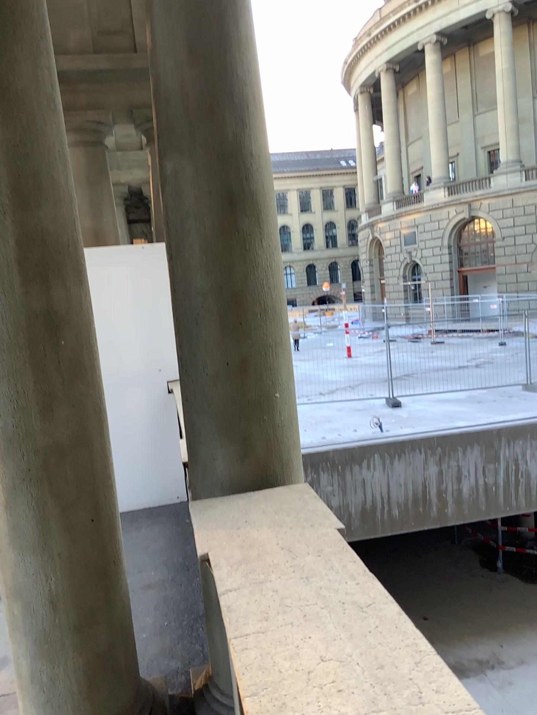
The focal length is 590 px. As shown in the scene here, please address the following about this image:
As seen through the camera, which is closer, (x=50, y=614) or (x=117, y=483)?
(x=50, y=614)

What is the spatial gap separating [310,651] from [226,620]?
0.75 ft

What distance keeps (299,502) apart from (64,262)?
1.05 m

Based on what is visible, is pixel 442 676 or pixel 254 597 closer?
pixel 442 676

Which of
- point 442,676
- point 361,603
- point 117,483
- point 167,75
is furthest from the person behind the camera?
point 117,483

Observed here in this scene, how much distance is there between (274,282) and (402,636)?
1.24 m

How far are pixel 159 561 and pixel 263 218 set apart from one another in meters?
2.52

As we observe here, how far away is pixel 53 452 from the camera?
6.12 feet

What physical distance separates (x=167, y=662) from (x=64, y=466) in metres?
1.25

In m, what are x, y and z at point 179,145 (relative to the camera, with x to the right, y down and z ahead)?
(-0.28, -0.65, 1.89)

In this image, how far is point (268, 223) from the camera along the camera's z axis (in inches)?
79.3

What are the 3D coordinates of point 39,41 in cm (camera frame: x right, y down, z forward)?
(-71, -96, 184)

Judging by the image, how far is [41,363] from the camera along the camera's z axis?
6.04 feet

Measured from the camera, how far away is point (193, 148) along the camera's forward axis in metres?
1.89

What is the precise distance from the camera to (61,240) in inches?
73.8

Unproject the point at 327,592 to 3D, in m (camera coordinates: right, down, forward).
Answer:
(0.12, 0.50, 1.21)

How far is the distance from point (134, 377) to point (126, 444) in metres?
0.53

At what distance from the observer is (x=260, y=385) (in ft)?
6.52

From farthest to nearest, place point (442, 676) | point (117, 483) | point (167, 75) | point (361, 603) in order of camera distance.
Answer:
1. point (117, 483)
2. point (167, 75)
3. point (361, 603)
4. point (442, 676)

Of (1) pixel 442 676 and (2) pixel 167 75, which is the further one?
(2) pixel 167 75

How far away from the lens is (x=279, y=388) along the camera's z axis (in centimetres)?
202

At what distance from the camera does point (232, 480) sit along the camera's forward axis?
1986 mm

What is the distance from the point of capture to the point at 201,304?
195cm
